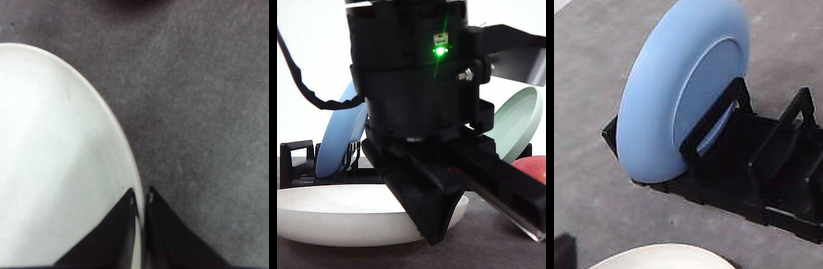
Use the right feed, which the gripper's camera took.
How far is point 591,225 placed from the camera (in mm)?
598

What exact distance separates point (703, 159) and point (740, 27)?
0.134 metres

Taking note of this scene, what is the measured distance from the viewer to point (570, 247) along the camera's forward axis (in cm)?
12.2

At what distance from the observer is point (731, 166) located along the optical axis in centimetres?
56.3

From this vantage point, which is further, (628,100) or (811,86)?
(811,86)

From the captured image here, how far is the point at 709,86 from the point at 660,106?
0.231ft

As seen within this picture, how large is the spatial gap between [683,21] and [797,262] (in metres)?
0.223

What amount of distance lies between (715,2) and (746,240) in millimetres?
214

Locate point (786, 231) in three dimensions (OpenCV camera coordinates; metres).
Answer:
(0.088, 0.087, 0.494)

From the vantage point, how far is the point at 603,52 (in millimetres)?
863

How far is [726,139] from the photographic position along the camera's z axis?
578 millimetres

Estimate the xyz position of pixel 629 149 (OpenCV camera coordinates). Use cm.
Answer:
(-5.0, 1.2, 48.1)

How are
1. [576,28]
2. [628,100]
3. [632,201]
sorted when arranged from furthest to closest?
[576,28]
[632,201]
[628,100]

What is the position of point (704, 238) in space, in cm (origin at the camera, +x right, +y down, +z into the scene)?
(1.5, 9.8, 52.6)

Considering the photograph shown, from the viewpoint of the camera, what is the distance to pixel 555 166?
696 millimetres

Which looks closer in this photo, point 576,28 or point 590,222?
point 590,222

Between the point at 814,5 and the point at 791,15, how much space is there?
1.36 inches

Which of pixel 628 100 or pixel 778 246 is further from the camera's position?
pixel 778 246

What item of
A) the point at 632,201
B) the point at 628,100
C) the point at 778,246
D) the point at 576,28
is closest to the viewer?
the point at 628,100

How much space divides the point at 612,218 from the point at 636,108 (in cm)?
17.8

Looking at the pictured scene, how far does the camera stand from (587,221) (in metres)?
0.603

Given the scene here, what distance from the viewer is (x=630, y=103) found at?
456 millimetres

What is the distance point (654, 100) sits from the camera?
456mm
